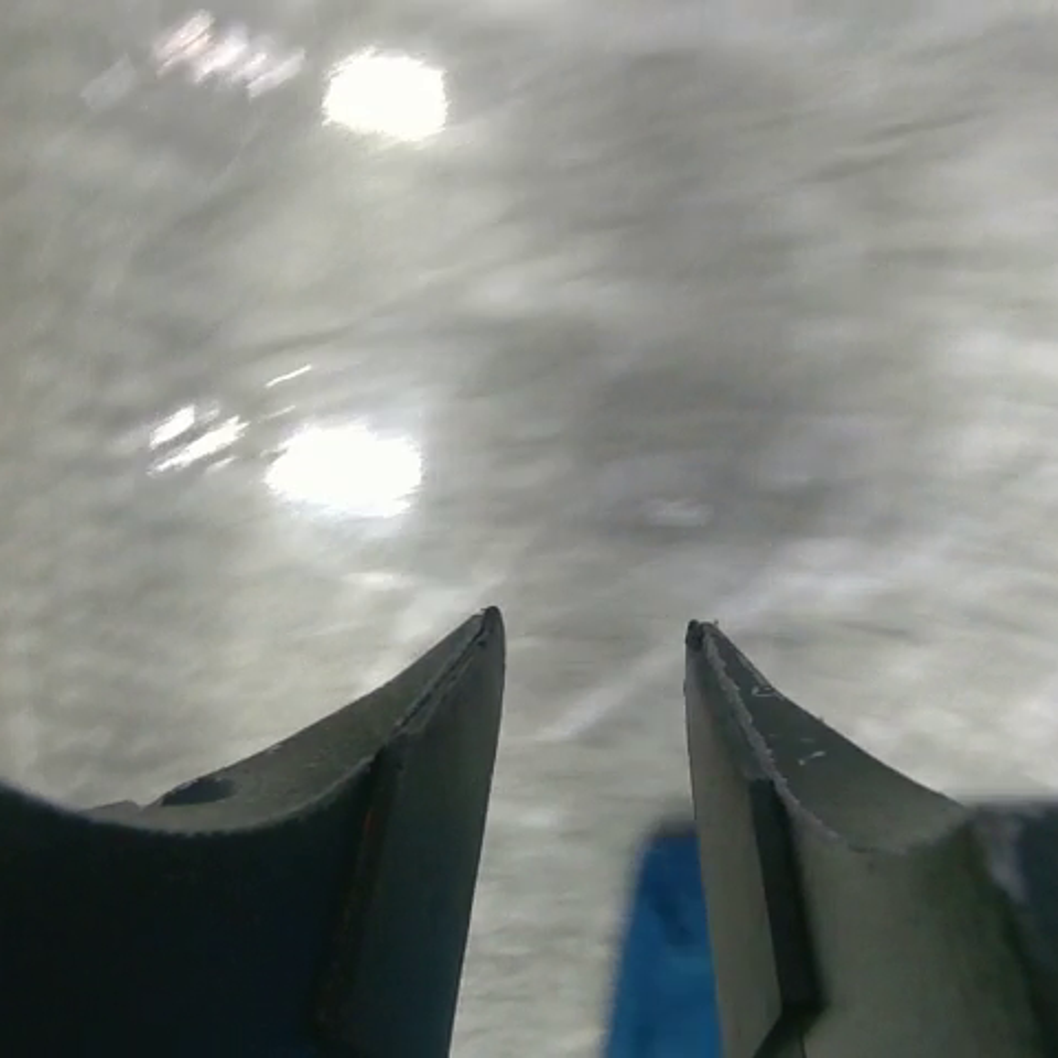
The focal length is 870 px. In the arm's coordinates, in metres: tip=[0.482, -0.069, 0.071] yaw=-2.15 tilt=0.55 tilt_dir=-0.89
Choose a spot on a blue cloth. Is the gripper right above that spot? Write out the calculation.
Blue cloth: pixel (662, 1008)
Going straight down, the gripper lands at: (563, 536)
Error right in the image ≈ 0.027 m
Error up in the image ≈ -0.155 m
Image right, in the arm's axes = (cos(yaw), sin(yaw)) = (cos(-2.15), sin(-2.15)) = (-0.547, -0.837)
Image up, in the arm's axes = (-sin(yaw), cos(yaw)) = (0.837, -0.547)
Move = error right × image right + error up × image up = 0.027 × (-0.547, -0.837) + (-0.155) × (0.837, -0.547) = (-0.145, 0.062) m
Goal = tip + move = (0.482, -0.069) + (-0.145, 0.062) = (0.337, -0.007) m
Length of the move = √((-0.145)² + 0.062²) = 0.158 m
Lined up (within 0.02 m)? 0.158 ≥ 0.02, so no
